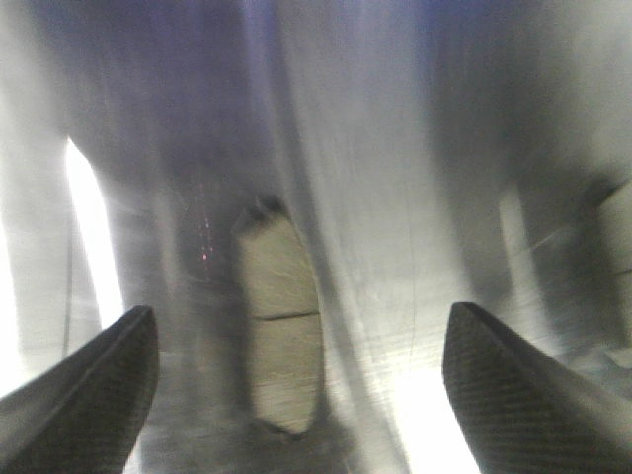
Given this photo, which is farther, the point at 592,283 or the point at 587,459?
the point at 592,283

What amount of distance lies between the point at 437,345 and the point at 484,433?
161 millimetres

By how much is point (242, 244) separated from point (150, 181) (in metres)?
0.056

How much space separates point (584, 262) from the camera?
0.282 meters

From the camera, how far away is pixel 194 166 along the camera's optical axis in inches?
9.85

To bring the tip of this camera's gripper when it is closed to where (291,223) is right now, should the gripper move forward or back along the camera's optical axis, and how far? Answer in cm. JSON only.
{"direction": "forward", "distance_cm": 13.1}

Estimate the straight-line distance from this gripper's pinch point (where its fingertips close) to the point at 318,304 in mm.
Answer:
131

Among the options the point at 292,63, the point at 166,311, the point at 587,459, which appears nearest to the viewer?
the point at 587,459

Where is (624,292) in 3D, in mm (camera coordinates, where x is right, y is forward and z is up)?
(184, 280, -45)

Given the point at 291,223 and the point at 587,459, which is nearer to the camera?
the point at 587,459

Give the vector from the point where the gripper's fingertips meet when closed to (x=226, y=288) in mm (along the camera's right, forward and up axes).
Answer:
(-38, 125, -7)

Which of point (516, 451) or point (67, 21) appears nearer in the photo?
point (516, 451)

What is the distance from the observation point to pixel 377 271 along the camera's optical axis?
260 millimetres

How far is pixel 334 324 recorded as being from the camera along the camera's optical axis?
0.835ft

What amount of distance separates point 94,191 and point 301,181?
10.3cm

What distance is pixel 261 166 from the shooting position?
255mm

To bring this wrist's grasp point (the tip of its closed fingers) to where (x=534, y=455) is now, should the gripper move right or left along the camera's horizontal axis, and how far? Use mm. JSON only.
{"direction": "right", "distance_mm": 34}

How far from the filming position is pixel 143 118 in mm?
249

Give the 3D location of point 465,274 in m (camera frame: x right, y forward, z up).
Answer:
(0.090, 0.271, -0.033)

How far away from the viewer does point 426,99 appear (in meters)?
0.277

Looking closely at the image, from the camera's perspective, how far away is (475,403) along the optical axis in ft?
0.306

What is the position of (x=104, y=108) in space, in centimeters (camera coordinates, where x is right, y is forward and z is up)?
(-9.9, 24.6, 5.3)

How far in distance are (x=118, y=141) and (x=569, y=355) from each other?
0.886 ft

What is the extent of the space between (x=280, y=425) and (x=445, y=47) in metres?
0.224

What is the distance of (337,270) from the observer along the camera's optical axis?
25.6 cm

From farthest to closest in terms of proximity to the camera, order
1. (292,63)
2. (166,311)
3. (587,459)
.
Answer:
1. (292,63)
2. (166,311)
3. (587,459)
